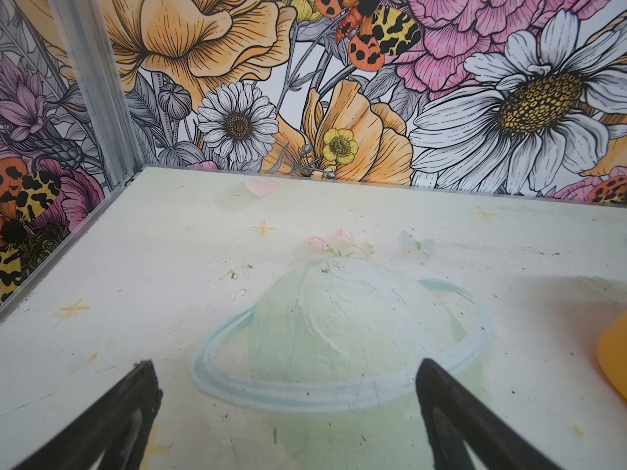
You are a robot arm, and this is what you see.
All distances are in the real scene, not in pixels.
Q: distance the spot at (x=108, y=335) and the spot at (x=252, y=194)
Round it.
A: roughly 23 centimeters
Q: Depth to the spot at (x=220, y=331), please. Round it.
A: roughly 23 centimeters
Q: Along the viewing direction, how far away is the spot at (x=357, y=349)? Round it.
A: roughly 23 centimeters
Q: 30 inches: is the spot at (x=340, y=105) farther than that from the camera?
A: no
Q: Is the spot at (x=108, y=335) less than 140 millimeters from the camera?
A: no
